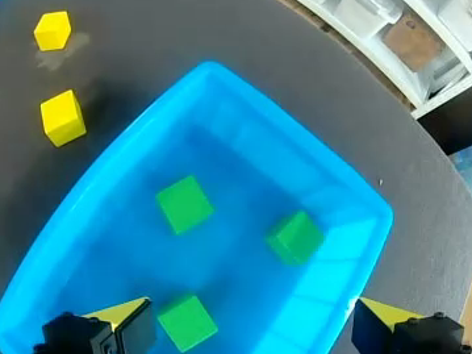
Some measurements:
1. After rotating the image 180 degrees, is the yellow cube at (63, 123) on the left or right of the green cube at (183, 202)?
Right.
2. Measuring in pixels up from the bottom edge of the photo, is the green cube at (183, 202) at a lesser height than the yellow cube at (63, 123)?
Yes.
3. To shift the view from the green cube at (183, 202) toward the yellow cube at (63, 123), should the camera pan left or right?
Left.
